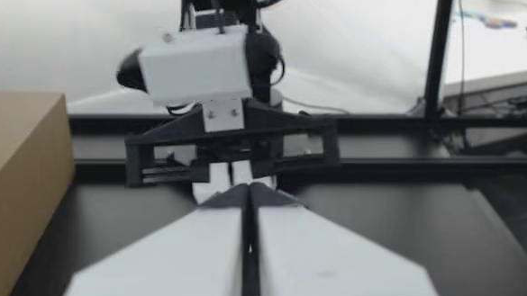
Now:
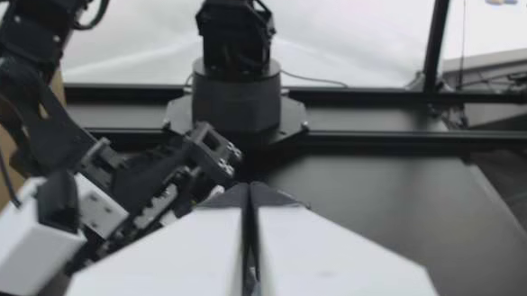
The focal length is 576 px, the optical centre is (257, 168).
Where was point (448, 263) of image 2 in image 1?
[452, 290]
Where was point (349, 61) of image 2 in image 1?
[351, 88]
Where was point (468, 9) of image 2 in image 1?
[468, 33]
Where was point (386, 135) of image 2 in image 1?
[389, 162]
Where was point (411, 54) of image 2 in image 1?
[411, 80]
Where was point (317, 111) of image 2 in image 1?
[320, 138]
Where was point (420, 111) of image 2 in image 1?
[421, 137]
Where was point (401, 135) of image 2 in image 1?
[403, 161]
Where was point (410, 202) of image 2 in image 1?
[413, 230]
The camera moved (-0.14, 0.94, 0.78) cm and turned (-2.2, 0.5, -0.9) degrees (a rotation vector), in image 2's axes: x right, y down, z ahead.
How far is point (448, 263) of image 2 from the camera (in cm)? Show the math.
Same point in image 1: (452, 290)
Lens distortion: small
With the camera's turn undone = (452, 290) rotated by (2.2, -0.5, 0.9) degrees = (443, 270)
Shift in y = 270 - 263 = 7 px, too small to triangulate
Depth by eye: about 56.7 cm
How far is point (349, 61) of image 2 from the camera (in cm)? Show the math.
Same point in image 1: (351, 88)
Lens distortion: small
With the camera's turn undone = (351, 88) rotated by (2.2, -0.5, 0.9) degrees = (348, 67)
Shift in y = 67 - 61 = 6 px, too small to triangulate
Depth by eye: about 103.2 cm
